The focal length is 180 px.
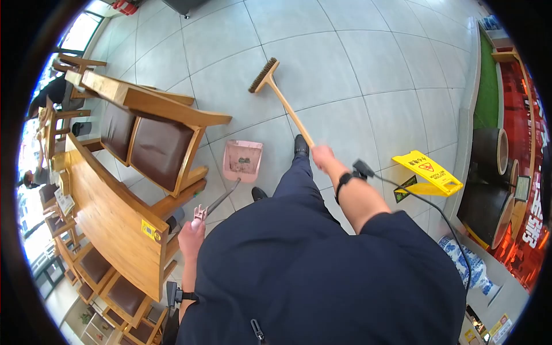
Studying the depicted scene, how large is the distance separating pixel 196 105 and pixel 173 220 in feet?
2.983

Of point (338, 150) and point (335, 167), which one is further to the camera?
point (338, 150)

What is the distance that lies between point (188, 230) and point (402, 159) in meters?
1.456

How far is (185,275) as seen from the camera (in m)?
0.356

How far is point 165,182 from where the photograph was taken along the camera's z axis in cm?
80.2

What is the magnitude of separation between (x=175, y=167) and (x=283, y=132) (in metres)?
0.753

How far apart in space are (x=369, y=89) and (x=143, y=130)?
5.004 feet

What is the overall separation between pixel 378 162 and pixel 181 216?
1626 millimetres

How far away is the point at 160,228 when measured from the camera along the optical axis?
578 millimetres

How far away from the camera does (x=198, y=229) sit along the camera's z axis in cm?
44.9

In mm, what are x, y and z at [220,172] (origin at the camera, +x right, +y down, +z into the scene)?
(-481, -99, 1234)

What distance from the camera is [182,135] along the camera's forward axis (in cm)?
73.8

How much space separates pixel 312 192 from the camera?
1.923 feet

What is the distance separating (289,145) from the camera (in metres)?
1.225

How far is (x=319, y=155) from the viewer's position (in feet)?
1.770

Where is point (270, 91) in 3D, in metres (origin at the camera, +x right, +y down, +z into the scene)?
(-0.109, -0.668, 1.119)

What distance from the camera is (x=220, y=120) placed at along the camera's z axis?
1003mm

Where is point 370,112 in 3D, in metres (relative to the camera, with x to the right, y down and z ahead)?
(0.658, -0.570, 1.176)

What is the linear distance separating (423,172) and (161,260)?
1672 millimetres
